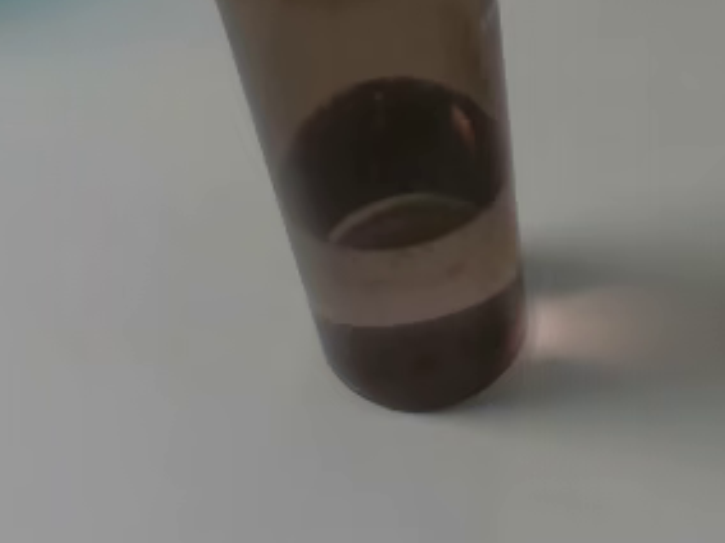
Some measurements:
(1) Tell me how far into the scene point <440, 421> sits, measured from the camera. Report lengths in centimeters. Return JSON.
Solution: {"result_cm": 43.8}
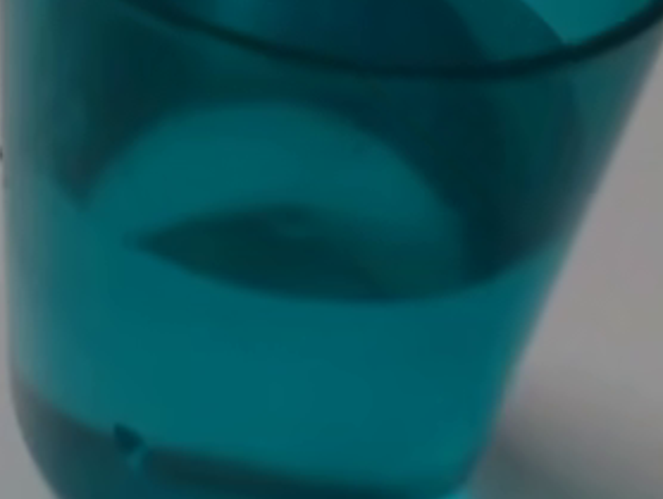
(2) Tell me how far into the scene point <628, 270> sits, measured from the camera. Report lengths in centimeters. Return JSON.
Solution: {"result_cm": 26.4}
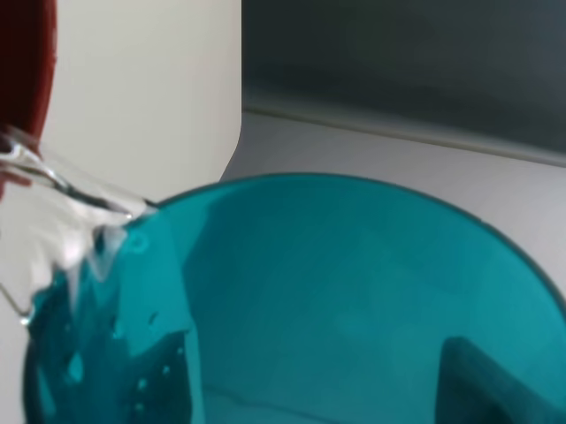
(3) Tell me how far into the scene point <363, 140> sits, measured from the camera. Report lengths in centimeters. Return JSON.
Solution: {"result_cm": 66.7}
